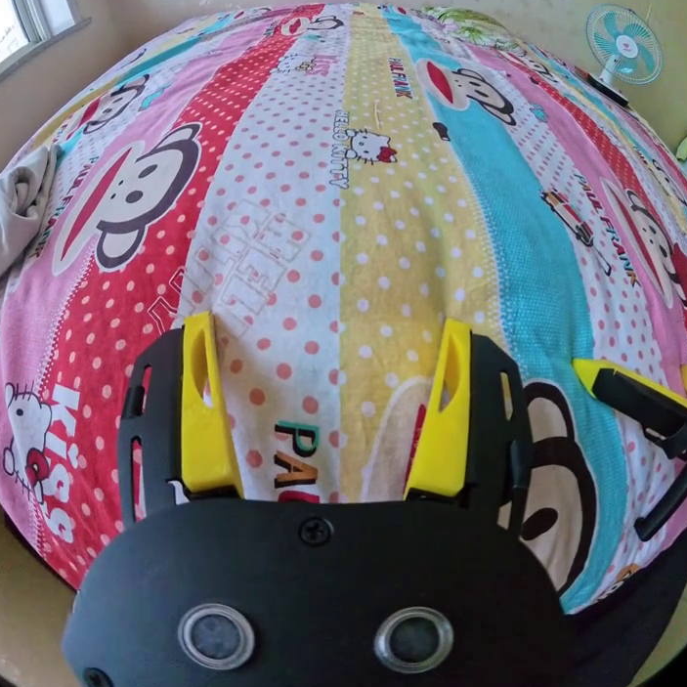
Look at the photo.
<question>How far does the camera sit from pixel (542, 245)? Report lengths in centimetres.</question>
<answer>About 16.6 centimetres</answer>
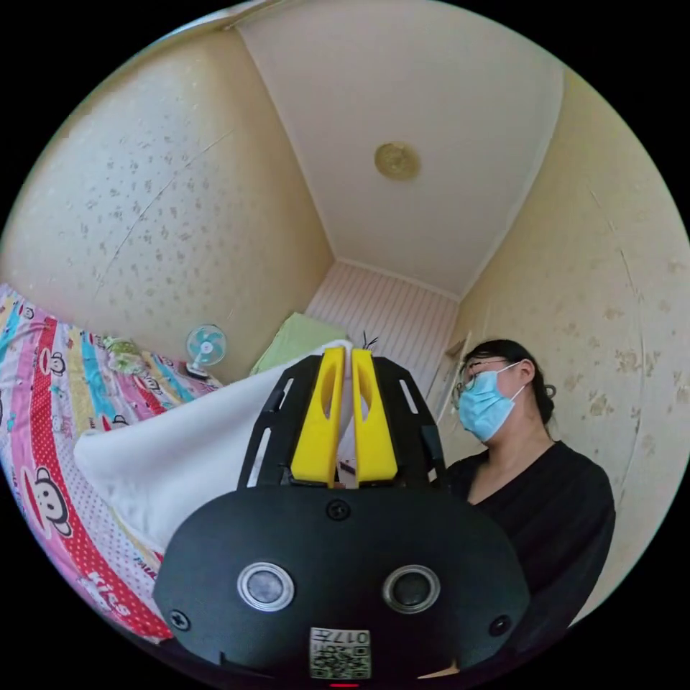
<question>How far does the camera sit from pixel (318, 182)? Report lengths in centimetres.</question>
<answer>About 189.5 centimetres</answer>
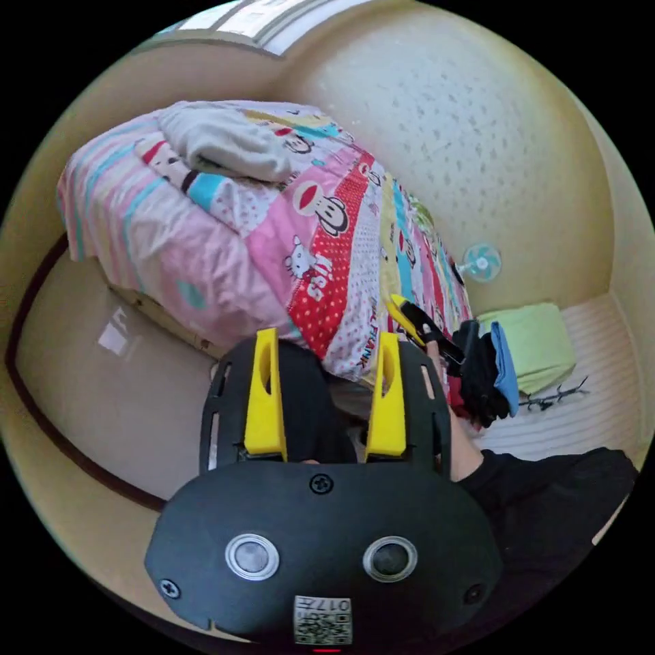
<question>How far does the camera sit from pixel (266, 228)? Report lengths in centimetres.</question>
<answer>About 26.7 centimetres</answer>
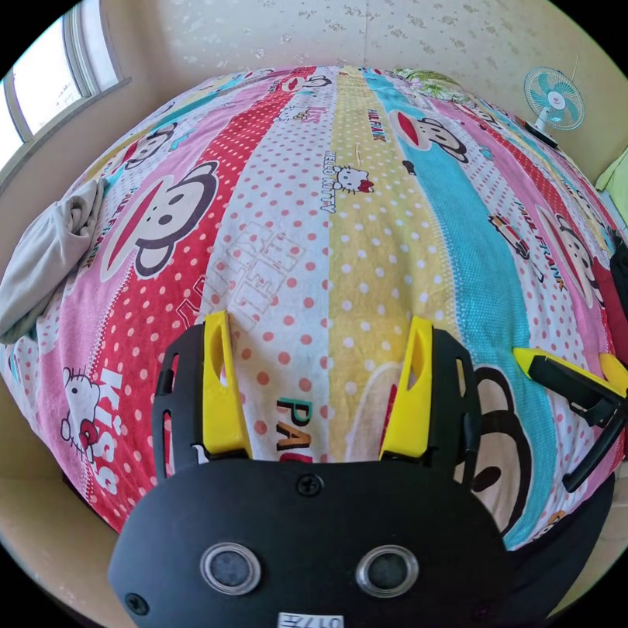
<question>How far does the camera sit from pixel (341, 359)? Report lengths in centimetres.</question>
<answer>About 12.7 centimetres</answer>
